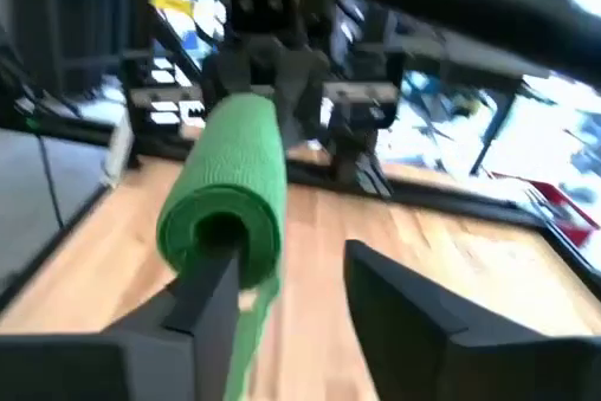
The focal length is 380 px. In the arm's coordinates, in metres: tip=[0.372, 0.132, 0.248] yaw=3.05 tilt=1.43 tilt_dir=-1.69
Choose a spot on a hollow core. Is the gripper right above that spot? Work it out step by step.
Hollow core: pixel (217, 231)
Going straight down, the gripper lands: below the image
Error right in the image ≈ -0.023 m
Error up in the image ≈ 0.002 m
Image right, in the arm's axes = (cos(yaw), sin(yaw)) = (cos(3.05), sin(3.05)) = (-0.996, 0.091)
Image up, in the arm's axes = (-sin(yaw), cos(yaw)) = (-0.091, -0.996)
Move = error right * image right + error up * image up = -0.023 * (-0.996, 0.091) + 0.002 * (-0.091, -0.996) = (0.023, -0.004) m
Goal = tip + move = (0.372, 0.132) + (0.023, -0.004) = (0.395, 0.128) m
Distance to move = sqrt(0.023^2 + (-0.004)^2) = 0.023 m
Lined up (within 0.02 m)? 0.023 >= 0.02, so no
